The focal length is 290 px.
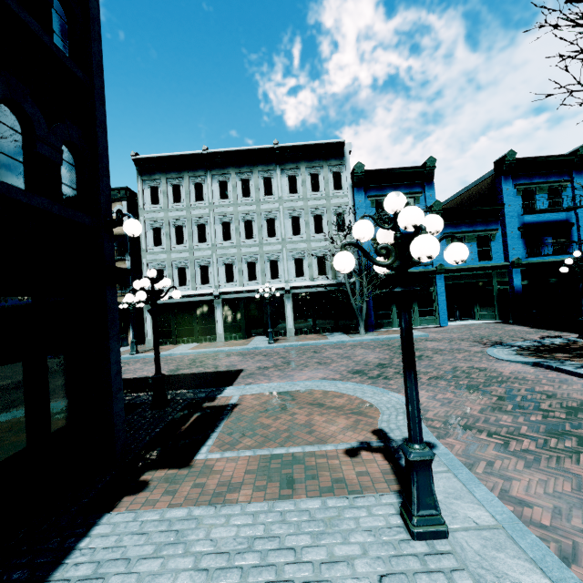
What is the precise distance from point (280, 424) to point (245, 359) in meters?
8.31

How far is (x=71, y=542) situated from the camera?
3352 millimetres

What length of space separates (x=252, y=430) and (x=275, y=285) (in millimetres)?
14953

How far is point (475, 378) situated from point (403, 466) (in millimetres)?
5706

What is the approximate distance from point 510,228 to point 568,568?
74.3 ft

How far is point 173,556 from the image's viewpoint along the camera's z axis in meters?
3.06

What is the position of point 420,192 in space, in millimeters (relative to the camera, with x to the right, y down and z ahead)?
(8961, -6871, 20266)

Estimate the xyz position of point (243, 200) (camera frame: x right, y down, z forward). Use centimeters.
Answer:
(-345, -654, 2103)

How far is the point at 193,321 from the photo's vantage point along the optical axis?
20750mm

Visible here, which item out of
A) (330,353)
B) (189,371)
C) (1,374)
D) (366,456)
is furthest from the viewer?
(330,353)

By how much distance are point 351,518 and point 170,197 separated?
72.6 ft

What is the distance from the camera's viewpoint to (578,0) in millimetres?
12758

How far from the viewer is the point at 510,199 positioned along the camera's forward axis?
20141 mm

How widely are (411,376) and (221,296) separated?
18.6 meters

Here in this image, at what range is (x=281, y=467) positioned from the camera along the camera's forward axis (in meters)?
4.58

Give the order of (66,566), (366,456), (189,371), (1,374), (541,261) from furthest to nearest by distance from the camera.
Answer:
(541,261) → (189,371) → (366,456) → (1,374) → (66,566)

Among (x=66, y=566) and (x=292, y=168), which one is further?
(x=292, y=168)

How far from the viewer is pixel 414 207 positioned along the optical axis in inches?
111

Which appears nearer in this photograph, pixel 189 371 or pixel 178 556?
pixel 178 556

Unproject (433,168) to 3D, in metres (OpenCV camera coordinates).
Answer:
(9.58, -8.35, 19.72)

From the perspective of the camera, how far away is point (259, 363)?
13102 mm

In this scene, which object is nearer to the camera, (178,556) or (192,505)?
(178,556)

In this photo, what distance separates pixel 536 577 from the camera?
2549 mm
